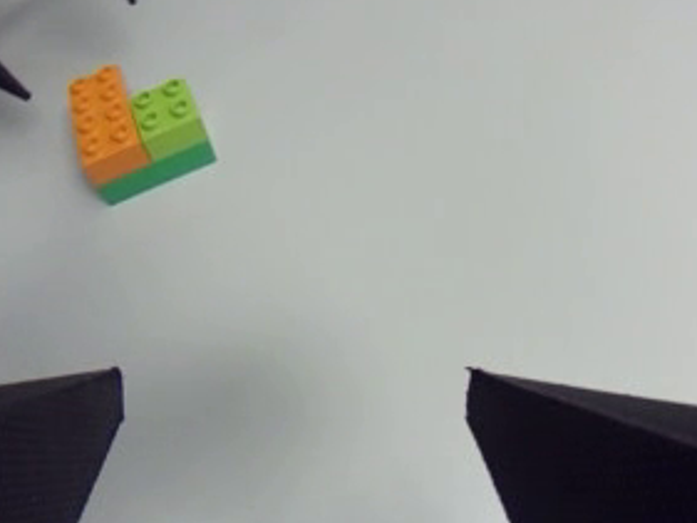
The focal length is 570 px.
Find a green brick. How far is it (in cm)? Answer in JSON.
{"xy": [167, 117], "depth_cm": 26.9}
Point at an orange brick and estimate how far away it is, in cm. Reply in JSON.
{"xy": [112, 154], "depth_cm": 26.3}
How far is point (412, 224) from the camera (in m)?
0.27
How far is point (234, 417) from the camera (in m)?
0.23
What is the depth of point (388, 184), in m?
0.28
